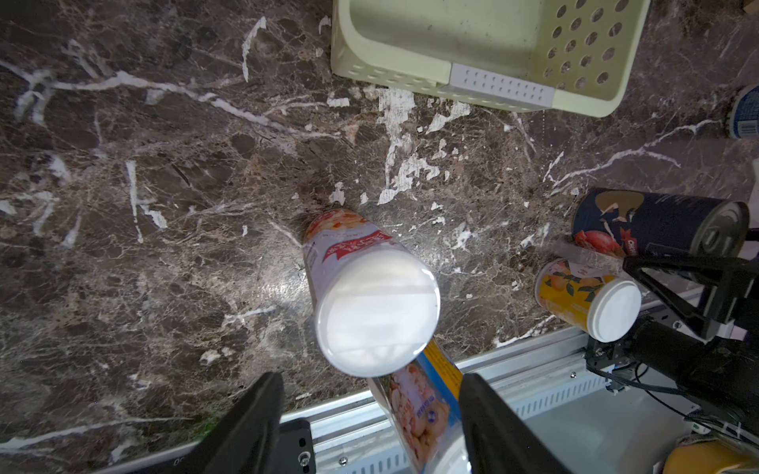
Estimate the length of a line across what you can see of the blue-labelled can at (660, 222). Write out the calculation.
Real span ≈ 6.0 cm
Edges: (658, 255), (663, 194)
Span in pixels = √((663 − 658)² + (255 − 194)²) = 61 px
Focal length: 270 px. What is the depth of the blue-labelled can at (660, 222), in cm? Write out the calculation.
Depth = focal length × real span ÷ span in pixels = 270 × 6.0 ÷ 61 = 26.6 cm
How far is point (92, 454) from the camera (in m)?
0.223
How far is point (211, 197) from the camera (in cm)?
20.4
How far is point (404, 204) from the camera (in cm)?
25.3
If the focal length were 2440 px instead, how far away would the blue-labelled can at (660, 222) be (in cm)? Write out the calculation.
Depth = focal length × real span ÷ span in pixels = 2440 × 6.0 ÷ 61 = 240.0 cm
